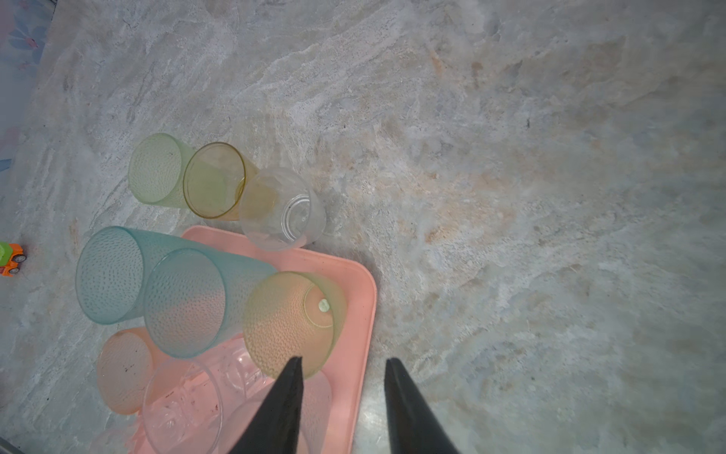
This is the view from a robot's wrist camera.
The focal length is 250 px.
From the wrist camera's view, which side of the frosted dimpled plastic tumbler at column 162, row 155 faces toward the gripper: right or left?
right

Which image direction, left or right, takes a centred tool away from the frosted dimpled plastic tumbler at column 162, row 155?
right

